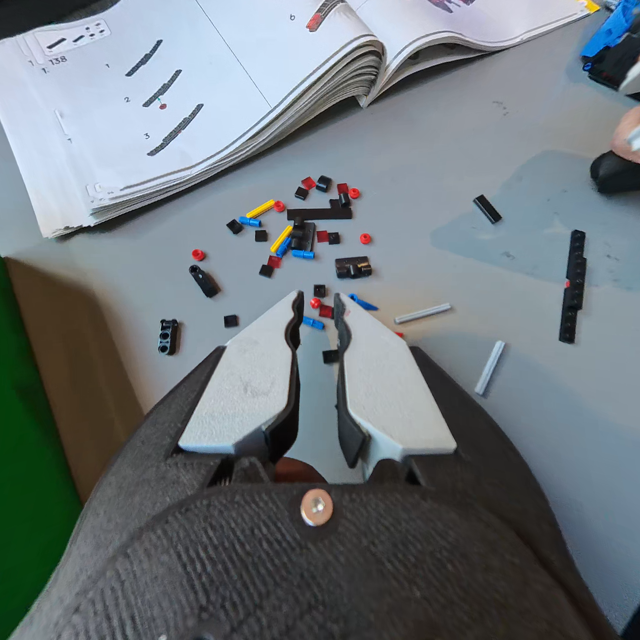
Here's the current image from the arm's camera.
What depth would a depth sensor at the camera report for pixel (83, 623)? Reply in plain English.
In camera coordinates, pixel (83, 623) has a depth of 3.8 centimeters.
Which object has the greater depth, pixel (284, 15) or pixel (163, 463)? Reply in plain English.
In terms of distance to the camera, between pixel (284, 15) and pixel (163, 463) the larger belongs to pixel (284, 15).
Estimate how far from the lens pixel (11, 223) is. Reply in plain English.
The z-distance from the camera to pixel (11, 223) is 19.0 centimeters.
What's the camera's distance to pixel (202, 74)? Reply in plain English.
Pixel (202, 74) has a depth from the camera of 20.4 centimeters.
Along the viewing direction, how far away is pixel (37, 158)? Reply in plain English.
By my estimate, pixel (37, 158) is 19.9 centimeters from the camera.
Estimate the distance from the camera to pixel (355, 450). Reply in plain English.
Measured from the camera, pixel (355, 450) is 7.3 centimeters away.
